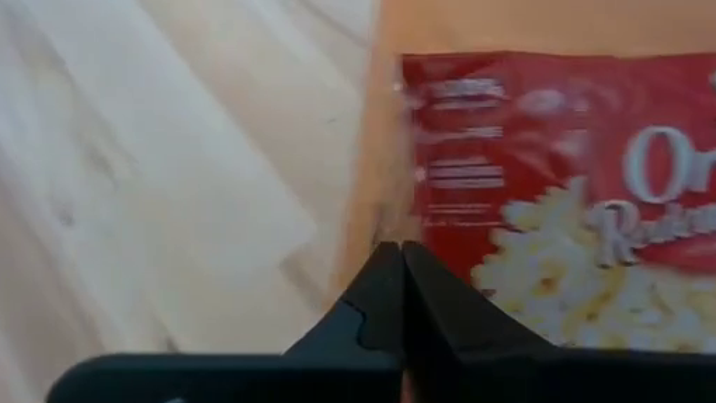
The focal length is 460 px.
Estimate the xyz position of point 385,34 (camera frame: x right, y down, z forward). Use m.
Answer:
(0.011, -0.066, 0.178)

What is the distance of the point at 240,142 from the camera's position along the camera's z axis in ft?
0.603

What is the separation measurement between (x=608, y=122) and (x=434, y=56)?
0.050 m

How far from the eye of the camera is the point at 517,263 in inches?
4.65

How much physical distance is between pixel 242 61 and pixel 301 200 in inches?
2.59

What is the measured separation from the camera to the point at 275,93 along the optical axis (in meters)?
0.184

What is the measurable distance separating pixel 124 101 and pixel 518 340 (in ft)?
0.636

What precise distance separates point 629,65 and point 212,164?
148 millimetres

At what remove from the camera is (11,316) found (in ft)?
0.629

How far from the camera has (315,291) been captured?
0.168m

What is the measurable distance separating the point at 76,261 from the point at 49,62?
0.317ft

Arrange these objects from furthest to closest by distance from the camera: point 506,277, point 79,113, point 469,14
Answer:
point 79,113, point 469,14, point 506,277

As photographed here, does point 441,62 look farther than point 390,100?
No

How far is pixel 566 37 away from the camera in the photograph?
15.8 cm

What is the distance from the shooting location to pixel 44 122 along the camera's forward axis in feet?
0.671

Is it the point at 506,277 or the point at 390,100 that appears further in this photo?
the point at 390,100

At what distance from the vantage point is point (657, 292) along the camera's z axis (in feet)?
0.388

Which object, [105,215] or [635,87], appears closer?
[635,87]

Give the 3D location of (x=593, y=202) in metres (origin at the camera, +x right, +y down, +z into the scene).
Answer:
(0.061, 0.000, 0.119)

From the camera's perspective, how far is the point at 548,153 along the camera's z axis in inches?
4.74

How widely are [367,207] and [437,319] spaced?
100 mm

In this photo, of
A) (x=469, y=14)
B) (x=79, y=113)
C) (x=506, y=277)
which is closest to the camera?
(x=506, y=277)

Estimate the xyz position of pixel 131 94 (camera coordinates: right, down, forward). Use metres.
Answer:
(-0.100, -0.047, 0.198)
